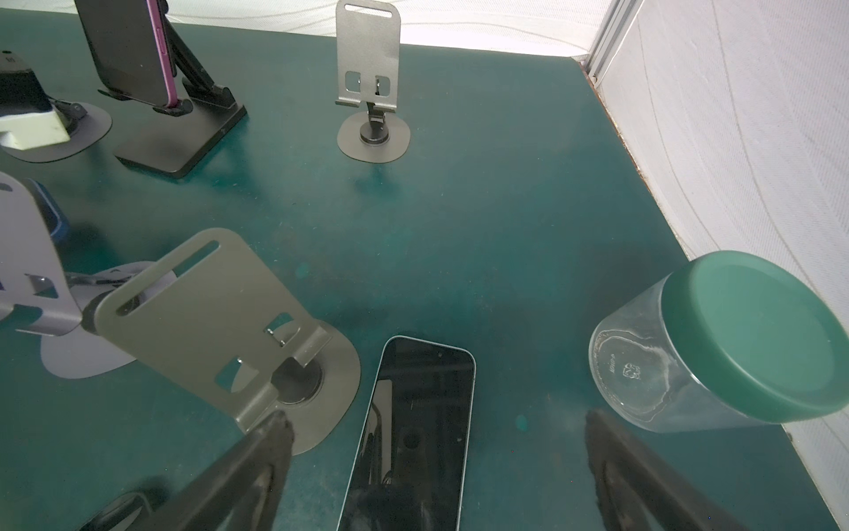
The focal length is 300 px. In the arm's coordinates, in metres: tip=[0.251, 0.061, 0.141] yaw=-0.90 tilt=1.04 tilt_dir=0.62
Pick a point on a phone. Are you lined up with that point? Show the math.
Phone: pixel (405, 485)
Where the gripper would land if lowered vertically: (416, 446)
Gap right in the picture ≈ -0.006 m
Gap up in the picture ≈ -0.021 m
Picture right, in the arm's axes = (cos(yaw), sin(yaw)) = (cos(-0.90), sin(-0.90)) = (0.622, -0.783)
Picture up, in the arm's axes = (-sin(yaw), cos(yaw)) = (0.783, 0.622)
Move = gap right * picture right + gap up * picture up = -0.006 * (0.622, -0.783) + (-0.021) * (0.783, 0.622) = (-0.020, -0.008) m
Target = tip + move = (0.251, 0.061) + (-0.020, -0.008) = (0.231, 0.053) m
Distance to move = sqrt((-0.020)^2 + (-0.008)^2) = 0.022 m
Lined up (within 0.02 m)? 0.022 >= 0.02, so no
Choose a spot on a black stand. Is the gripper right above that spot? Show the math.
Black stand: pixel (169, 146)
Where the gripper would land if lowered vertically: (416, 446)
Gap right in the picture ≈ -0.260 m
Gap up in the picture ≈ 0.246 m
Picture right, in the arm's axes = (cos(yaw), sin(yaw)) = (cos(-0.90), sin(-0.90)) = (0.622, -0.783)
Picture up, in the arm's axes = (-sin(yaw), cos(yaw)) = (0.783, 0.622)
Move = gap right * picture right + gap up * picture up = -0.260 * (0.622, -0.783) + 0.246 * (0.783, 0.622) = (0.031, 0.357) m
Target = tip + move = (0.251, 0.061) + (0.031, 0.357) = (0.282, 0.418) m
Distance to move = sqrt(0.031^2 + 0.357^2) = 0.358 m
Lined up (within 0.02 m)? 0.358 >= 0.02, so no
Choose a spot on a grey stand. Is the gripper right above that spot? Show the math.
Grey stand: pixel (199, 330)
Where the gripper would land if lowered vertically: (416, 446)
Gap right in the picture ≈ -0.104 m
Gap up in the picture ≈ 0.039 m
Picture right, in the arm's axes = (cos(yaw), sin(yaw)) = (cos(-0.90), sin(-0.90)) = (0.622, -0.783)
Picture up, in the arm's axes = (-sin(yaw), cos(yaw)) = (0.783, 0.622)
Move = gap right * picture right + gap up * picture up = -0.104 * (0.622, -0.783) + 0.039 * (0.783, 0.622) = (-0.034, 0.106) m
Target = tip + move = (0.251, 0.061) + (-0.034, 0.106) = (0.217, 0.167) m
Distance to move = sqrt((-0.034)^2 + 0.106^2) = 0.111 m
Lined up (within 0.02 m)? 0.111 >= 0.02, so no
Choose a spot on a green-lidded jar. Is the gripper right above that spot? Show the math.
Green-lidded jar: pixel (726, 349)
Where the gripper would land if lowered vertically: (416, 446)
Gap right in the picture ≈ 0.143 m
Gap up in the picture ≈ 0.034 m
Picture right, in the arm's axes = (cos(yaw), sin(yaw)) = (cos(-0.90), sin(-0.90)) = (0.622, -0.783)
Picture up, in the arm's axes = (-sin(yaw), cos(yaw)) = (0.783, 0.622)
Move = gap right * picture right + gap up * picture up = 0.143 * (0.622, -0.783) + 0.034 * (0.783, 0.622) = (0.116, -0.091) m
Target = tip + move = (0.251, 0.061) + (0.116, -0.091) = (0.367, -0.030) m
Distance to move = sqrt(0.116^2 + (-0.091)^2) = 0.147 m
Lined up (within 0.02 m)? 0.147 >= 0.02, so no
